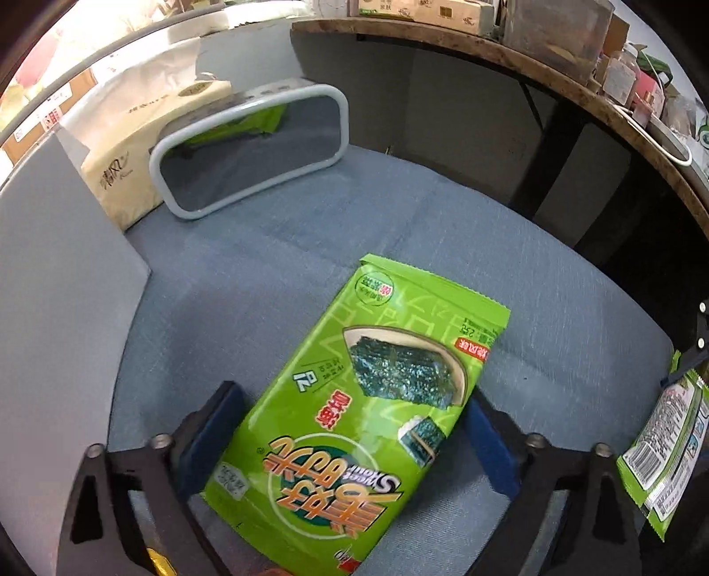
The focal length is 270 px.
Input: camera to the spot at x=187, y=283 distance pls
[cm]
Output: Its depth is about 14.0 cm.
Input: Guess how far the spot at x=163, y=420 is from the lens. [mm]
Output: That's 104 mm.
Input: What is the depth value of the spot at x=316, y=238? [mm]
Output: About 153 mm from the camera.
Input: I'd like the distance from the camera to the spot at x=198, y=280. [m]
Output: Around 0.141 m.
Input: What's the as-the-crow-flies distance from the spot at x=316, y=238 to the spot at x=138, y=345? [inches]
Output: Roughly 4.9 in in a straight line.
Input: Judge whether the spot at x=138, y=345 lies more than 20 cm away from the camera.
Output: no
